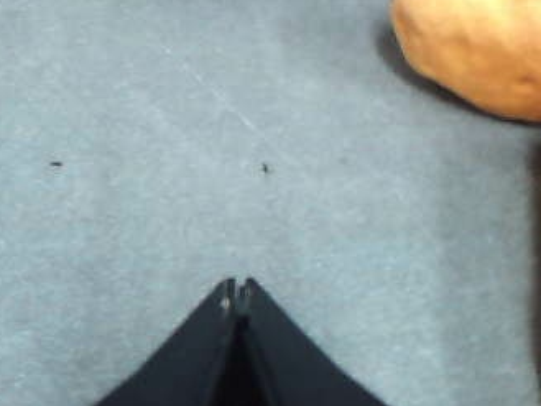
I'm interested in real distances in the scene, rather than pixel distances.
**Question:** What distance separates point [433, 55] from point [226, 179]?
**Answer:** 9.0 centimetres or so.

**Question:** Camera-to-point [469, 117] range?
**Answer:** 29.1 centimetres from the camera.

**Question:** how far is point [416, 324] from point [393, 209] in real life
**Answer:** Around 4.5 centimetres.

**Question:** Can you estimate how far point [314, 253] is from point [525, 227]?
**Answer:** I'd say 7.2 centimetres.

